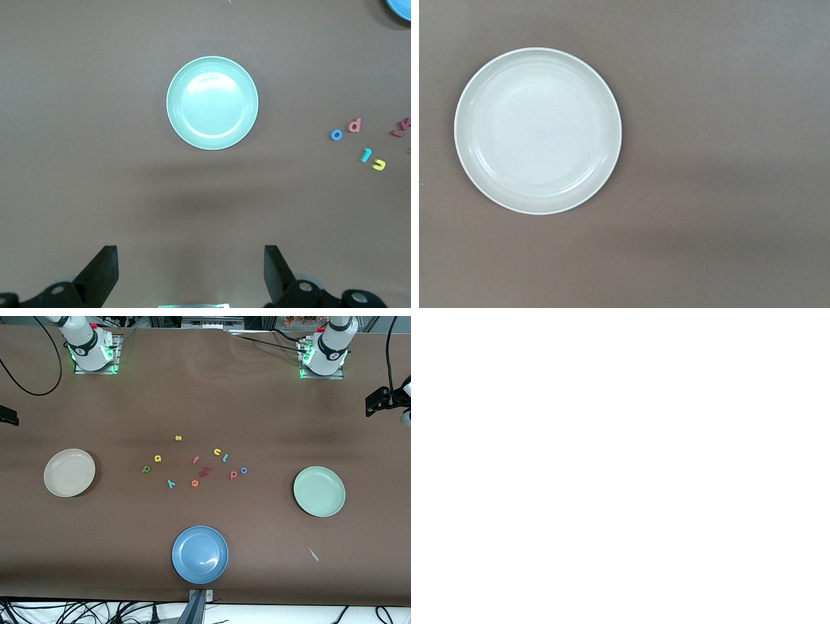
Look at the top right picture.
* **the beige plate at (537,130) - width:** 19.8cm
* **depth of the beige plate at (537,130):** 48.6cm
